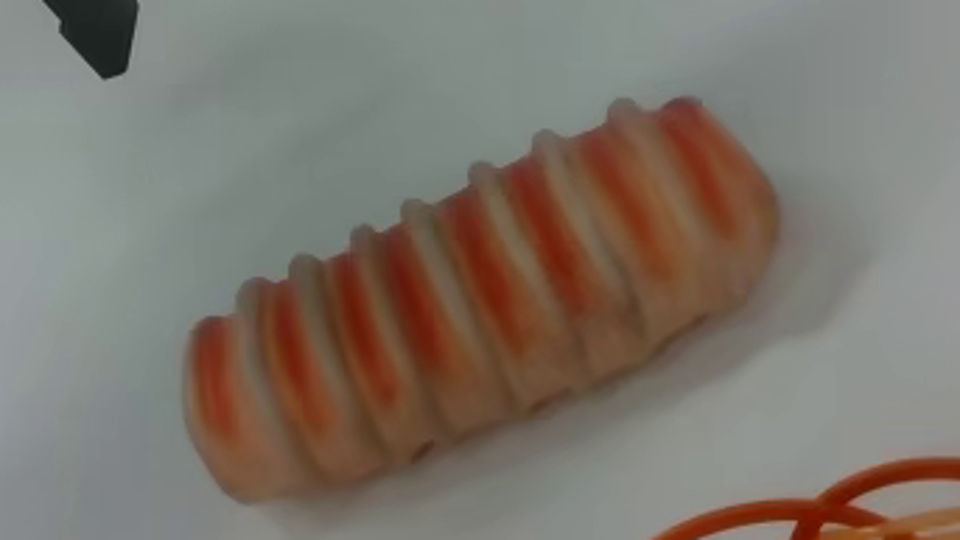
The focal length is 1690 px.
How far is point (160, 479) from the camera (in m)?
0.433
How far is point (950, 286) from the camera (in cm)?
36.8
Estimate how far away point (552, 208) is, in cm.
38.8
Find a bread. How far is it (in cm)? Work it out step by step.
Pixel: (533, 286)
Edge pixels: (193, 441), (761, 168)
Apparent span = sqrt((761 - 193)**2 + (441 - 168)**2) = 630 px
Physical span ~ 14.5 cm
Depth = focal length * physical span / apparent span = 1690 * 14.5 / 630 = 38.9 cm
